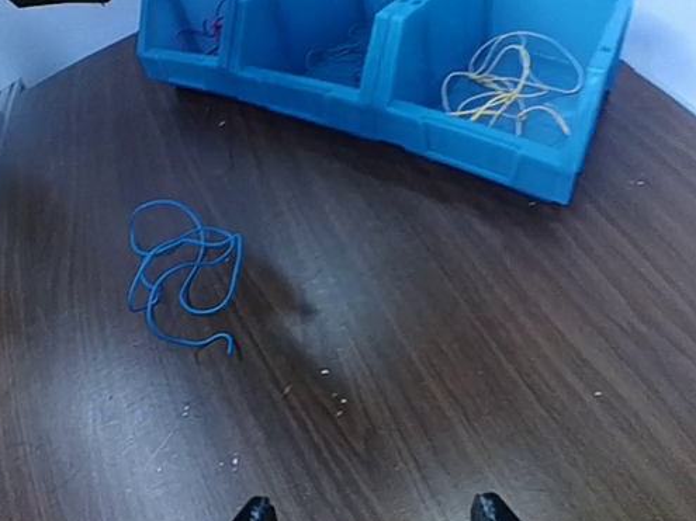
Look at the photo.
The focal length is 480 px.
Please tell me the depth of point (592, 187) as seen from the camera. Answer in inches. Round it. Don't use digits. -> Thirteen inches
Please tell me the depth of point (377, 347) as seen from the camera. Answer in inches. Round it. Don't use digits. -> Eleven inches
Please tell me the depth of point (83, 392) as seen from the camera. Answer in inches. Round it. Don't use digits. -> Eleven inches
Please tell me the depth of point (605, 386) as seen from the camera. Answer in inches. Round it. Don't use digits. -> Ten inches
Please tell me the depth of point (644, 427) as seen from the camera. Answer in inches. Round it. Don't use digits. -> Nine inches
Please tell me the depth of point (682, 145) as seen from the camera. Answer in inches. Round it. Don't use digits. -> Fourteen inches
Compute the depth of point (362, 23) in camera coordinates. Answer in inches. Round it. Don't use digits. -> Twenty inches
